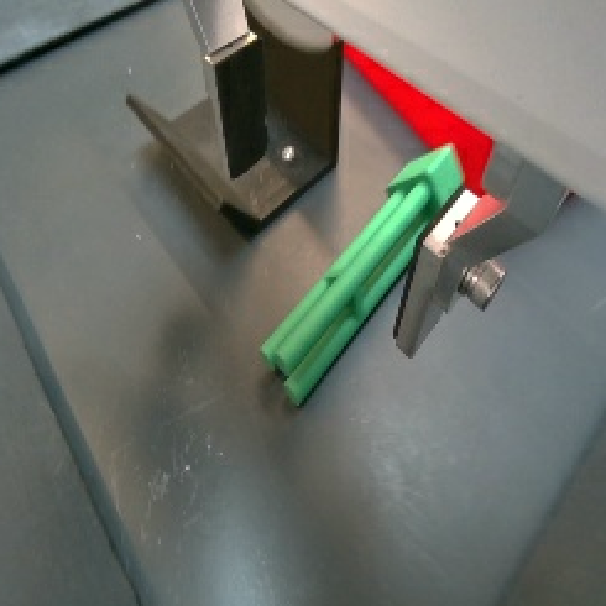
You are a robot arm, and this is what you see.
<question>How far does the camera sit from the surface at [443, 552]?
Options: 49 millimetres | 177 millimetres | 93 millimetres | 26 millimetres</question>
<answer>177 millimetres</answer>
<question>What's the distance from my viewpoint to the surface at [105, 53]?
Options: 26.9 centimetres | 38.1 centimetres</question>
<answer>38.1 centimetres</answer>
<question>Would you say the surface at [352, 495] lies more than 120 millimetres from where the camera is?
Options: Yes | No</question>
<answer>Yes</answer>
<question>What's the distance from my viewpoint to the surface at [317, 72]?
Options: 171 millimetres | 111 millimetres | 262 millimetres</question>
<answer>262 millimetres</answer>
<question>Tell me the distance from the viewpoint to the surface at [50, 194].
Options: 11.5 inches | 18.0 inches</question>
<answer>11.5 inches</answer>
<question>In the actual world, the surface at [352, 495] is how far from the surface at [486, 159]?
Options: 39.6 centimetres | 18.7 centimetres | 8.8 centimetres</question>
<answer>18.7 centimetres</answer>
